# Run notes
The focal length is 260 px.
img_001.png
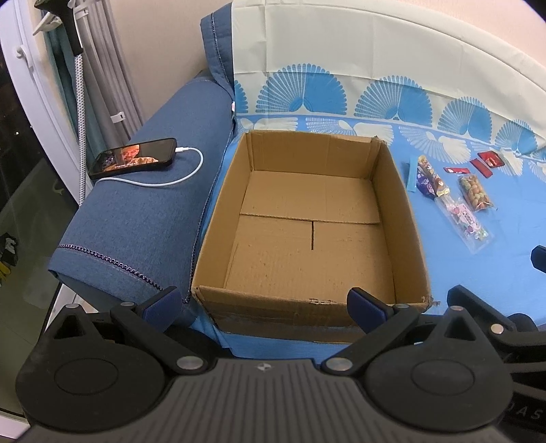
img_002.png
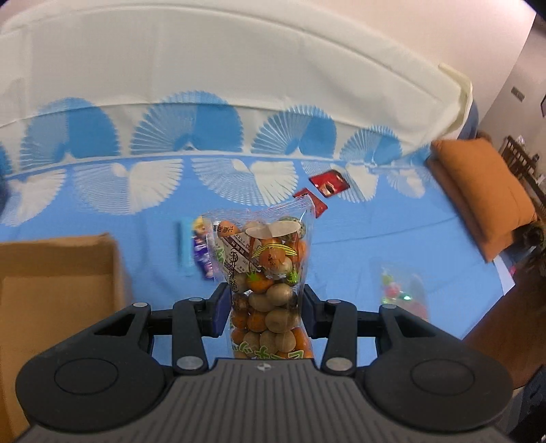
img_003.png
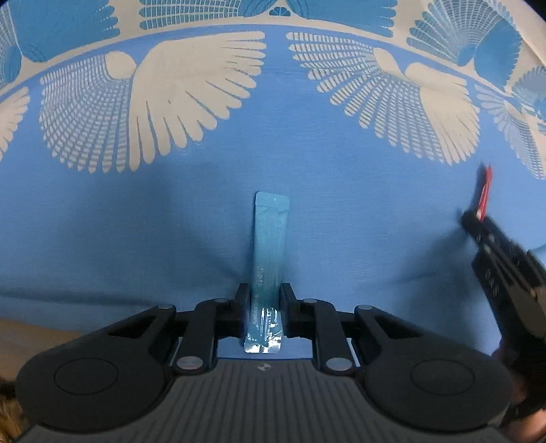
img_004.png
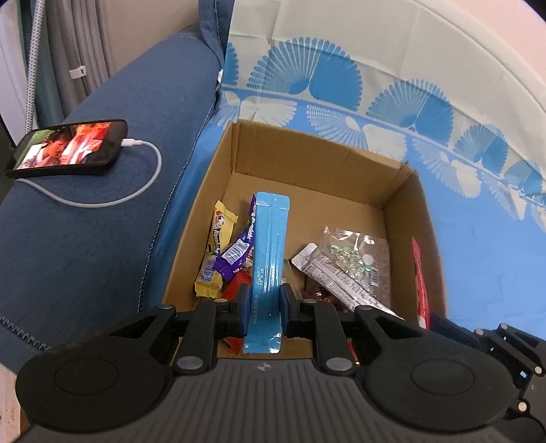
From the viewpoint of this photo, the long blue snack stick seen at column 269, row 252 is 155 mm away.
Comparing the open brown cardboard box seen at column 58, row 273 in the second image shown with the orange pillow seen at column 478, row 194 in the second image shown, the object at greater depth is the orange pillow.
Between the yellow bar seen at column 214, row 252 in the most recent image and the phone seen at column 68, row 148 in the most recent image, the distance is 210 mm.
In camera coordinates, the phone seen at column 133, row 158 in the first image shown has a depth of 376 mm.
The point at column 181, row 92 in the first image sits 610 mm from the camera.
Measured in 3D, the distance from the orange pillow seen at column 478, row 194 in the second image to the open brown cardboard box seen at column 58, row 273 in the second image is 1235 mm.
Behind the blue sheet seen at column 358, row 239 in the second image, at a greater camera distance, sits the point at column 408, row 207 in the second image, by 145 mm.
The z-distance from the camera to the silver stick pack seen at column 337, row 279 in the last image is 292 mm.
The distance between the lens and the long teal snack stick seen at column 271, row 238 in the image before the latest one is 172 mm.
